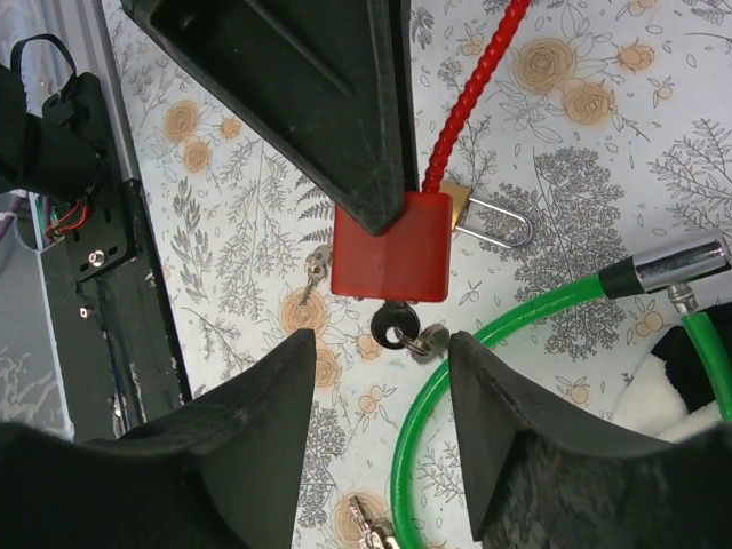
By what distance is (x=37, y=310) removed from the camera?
1.545 feet

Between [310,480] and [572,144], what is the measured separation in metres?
0.285

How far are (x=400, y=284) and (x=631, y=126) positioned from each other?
0.788 ft

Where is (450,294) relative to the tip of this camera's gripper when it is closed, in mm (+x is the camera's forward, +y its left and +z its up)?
(175, -51, 7)

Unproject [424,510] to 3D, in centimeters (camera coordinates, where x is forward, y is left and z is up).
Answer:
(31.0, -3.7, -15.0)

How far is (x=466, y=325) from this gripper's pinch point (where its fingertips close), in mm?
179

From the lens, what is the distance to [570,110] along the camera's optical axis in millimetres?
312

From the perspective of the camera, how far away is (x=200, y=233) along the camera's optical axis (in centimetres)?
41.3

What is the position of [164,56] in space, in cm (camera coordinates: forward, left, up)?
(46.0, 18.5, 20.0)

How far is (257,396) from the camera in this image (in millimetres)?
93

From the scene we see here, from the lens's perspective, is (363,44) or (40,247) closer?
(363,44)

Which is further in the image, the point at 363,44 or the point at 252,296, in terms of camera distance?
the point at 252,296

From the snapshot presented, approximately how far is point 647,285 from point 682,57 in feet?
0.507

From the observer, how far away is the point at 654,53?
11.72 inches

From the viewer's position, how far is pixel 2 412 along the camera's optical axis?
18.40 inches

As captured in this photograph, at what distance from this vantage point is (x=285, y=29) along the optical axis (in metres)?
0.126

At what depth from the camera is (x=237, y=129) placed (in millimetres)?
414

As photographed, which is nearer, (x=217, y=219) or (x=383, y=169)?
(x=383, y=169)

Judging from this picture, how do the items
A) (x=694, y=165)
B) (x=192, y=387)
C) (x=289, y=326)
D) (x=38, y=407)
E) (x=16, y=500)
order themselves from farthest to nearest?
(x=38, y=407) > (x=192, y=387) > (x=289, y=326) > (x=694, y=165) > (x=16, y=500)

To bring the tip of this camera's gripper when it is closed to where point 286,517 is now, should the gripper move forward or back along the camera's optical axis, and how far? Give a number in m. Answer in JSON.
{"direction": "back", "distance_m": 0.039}

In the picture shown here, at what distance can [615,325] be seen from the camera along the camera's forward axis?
284 mm

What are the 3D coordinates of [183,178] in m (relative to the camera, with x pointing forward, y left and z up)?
(0.429, 0.156, 0.082)

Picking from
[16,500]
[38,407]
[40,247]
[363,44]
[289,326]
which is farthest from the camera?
[40,247]

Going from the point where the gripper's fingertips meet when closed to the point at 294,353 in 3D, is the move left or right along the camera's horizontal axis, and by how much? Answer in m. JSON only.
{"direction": "left", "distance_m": 0.022}

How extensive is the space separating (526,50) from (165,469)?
35.1cm

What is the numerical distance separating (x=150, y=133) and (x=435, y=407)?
34.8 centimetres

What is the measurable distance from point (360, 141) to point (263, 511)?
0.090m
